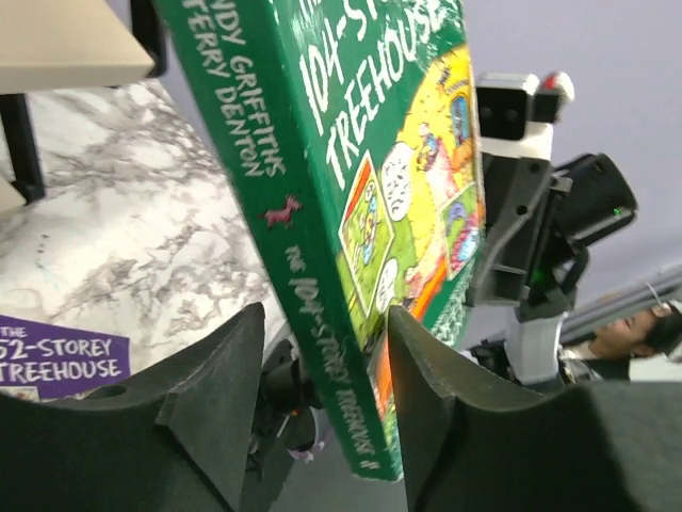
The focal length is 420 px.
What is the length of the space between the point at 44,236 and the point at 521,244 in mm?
454

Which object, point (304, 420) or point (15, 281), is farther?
point (304, 420)

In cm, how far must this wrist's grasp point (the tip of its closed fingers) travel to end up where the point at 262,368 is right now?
47.9

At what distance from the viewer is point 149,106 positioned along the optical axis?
2.202 feet

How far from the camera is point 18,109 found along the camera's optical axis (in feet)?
1.26

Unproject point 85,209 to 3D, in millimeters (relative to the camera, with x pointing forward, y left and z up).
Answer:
(483, 302, 60)

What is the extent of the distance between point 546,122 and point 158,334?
1.475 feet

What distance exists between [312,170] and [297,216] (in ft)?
0.04

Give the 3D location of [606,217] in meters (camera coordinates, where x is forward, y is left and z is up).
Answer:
(0.335, -0.213, 0.036)

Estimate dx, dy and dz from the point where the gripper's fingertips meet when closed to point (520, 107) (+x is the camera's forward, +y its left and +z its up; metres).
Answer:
(0.143, -0.131, 0.127)

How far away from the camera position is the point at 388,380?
155 millimetres

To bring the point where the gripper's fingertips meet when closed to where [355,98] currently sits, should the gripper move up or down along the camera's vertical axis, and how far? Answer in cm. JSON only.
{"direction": "up", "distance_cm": 6.2}

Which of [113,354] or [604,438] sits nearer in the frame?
[604,438]

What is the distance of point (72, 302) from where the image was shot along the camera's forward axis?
421 millimetres

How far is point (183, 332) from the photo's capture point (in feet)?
1.70

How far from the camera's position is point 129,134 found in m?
0.60

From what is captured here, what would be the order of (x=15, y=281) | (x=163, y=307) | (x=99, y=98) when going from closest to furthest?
(x=15, y=281) → (x=163, y=307) → (x=99, y=98)

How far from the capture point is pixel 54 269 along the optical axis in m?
0.42

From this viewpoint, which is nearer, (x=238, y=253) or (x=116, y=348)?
(x=116, y=348)

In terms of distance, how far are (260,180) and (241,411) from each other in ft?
0.20

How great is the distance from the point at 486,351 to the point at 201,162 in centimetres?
55.6

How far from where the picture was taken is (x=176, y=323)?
1.694ft

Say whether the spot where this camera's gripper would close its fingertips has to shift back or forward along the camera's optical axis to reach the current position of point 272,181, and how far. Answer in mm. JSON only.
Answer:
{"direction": "back", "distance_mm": 54}

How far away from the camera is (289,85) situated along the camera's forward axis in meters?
0.08

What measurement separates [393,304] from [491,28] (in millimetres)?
599

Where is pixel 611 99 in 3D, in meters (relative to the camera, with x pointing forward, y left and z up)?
(0.605, -0.391, 0.236)

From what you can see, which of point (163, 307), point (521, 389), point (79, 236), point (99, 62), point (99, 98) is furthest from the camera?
point (99, 98)
